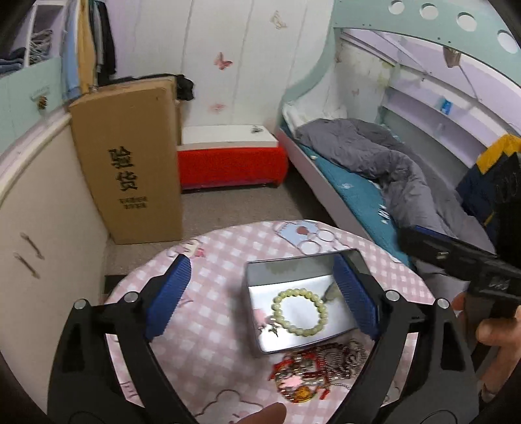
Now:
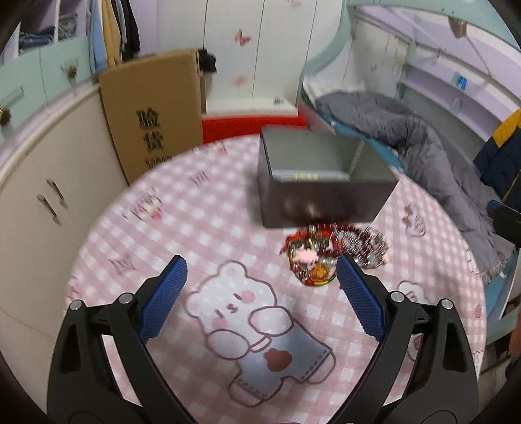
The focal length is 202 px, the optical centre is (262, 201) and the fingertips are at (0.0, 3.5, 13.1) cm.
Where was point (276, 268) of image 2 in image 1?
[266, 392]
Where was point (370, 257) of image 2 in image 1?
[349, 371]
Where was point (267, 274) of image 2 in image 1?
[258, 398]
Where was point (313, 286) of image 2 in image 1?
[297, 402]
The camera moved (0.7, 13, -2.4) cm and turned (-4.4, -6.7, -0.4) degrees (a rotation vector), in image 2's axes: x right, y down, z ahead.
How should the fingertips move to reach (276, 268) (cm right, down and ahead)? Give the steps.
In image 1: (266, 392)
Lens distortion: too large to triangulate
Depth ≈ 17.6 cm
Right of the camera ≈ 1.3 cm
Down from the camera ≈ 6.1 cm
From the fingertips = (right, down, depth) - fingertips = (1.3, 6.1, 17.6) - (0.0, 3.5, 13.1) = (1.3, 2.6, 4.5) cm
Between the fingers? no
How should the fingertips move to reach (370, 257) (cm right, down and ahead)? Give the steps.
In image 1: (349, 371)
Lens distortion: too large to triangulate
Depth ≈ 18.3 cm
Right of the camera ≈ 11.3 cm
Down from the camera ≈ 5.9 cm
From the fingertips = (right, down, depth) - fingertips = (11.3, 5.9, 18.3) - (0.0, 3.5, 13.1) = (11.3, 2.4, 5.2) cm
Between the fingers? no
